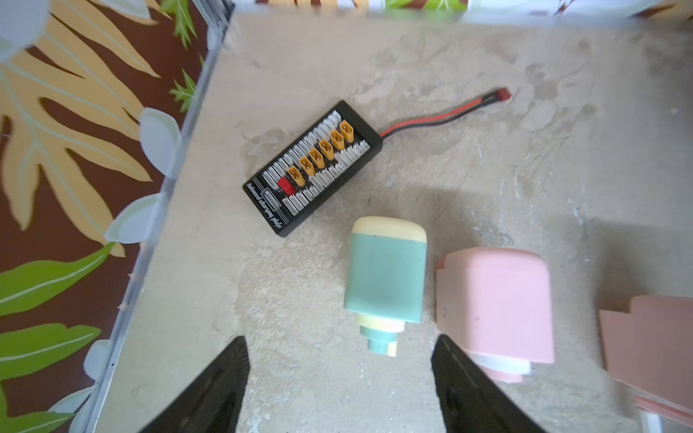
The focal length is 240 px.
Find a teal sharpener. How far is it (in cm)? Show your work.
Location: (383, 295)
Opposite edges: (347, 282), (423, 290)
Size in the image = sqrt((423 - 347)**2 + (290 - 282)**2) = 76 px
Actual size ~ 5.1 cm
Distance from the camera = focal length * actual size / size in the image = 240 * 5.1 / 76 = 16.1 cm
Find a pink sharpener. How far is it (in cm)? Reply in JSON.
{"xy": [492, 283], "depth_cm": 15.4}
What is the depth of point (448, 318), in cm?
18.4
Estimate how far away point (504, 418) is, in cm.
5.6
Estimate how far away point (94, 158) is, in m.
0.25
